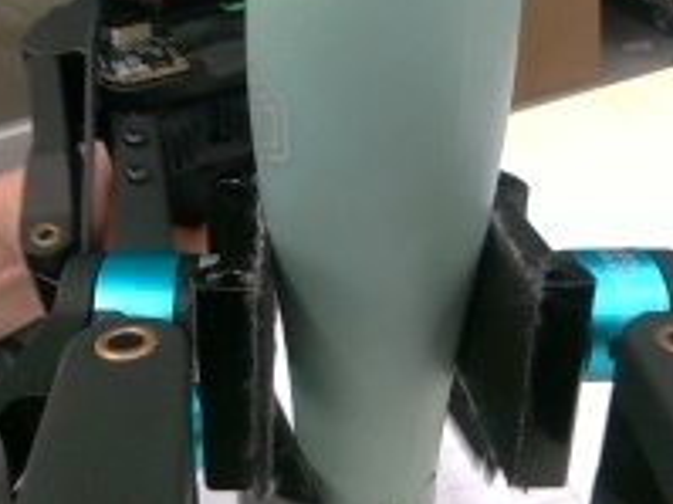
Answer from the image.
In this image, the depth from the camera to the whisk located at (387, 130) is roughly 2.8 in.
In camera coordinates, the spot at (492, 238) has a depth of 3.5 in.
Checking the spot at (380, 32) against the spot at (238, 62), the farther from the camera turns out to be the spot at (238, 62).
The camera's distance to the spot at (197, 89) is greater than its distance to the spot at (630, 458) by 3.7 in.
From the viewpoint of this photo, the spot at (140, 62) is 6.5 in away.
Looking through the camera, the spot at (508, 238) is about 3.3 in away.
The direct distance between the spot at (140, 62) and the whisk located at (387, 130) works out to 4.4 in.
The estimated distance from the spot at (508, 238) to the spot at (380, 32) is 1.2 in.
